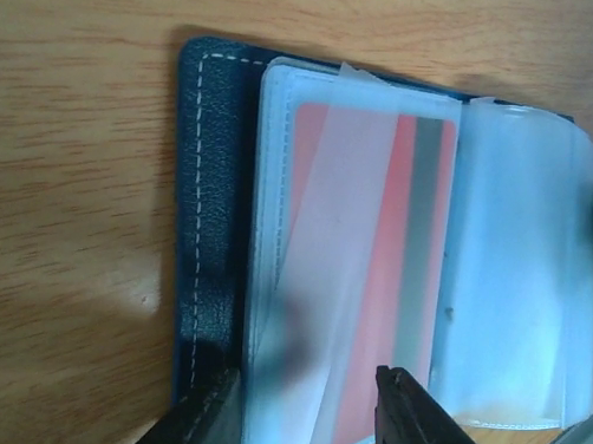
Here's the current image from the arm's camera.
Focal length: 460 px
how far away is the spot at pixel (395, 391) from the camera in this shot
Tell me briefly.
=> Looking through the camera, the spot at pixel (395, 391) is about 3.2 inches away.
Does the spot at pixel (575, 169) lie farther from the camera than the spot at pixel (132, 149)? Return a boolean.
=> true
From this vantage point, how far off is the spot at pixel (318, 149)? Tell me briefly.
=> The spot at pixel (318, 149) lies at roughly 3.8 inches from the camera.
Give me the range from the camera to the spot at pixel (149, 390). Tell me briefly.
=> Looking through the camera, the spot at pixel (149, 390) is about 3.8 inches away.
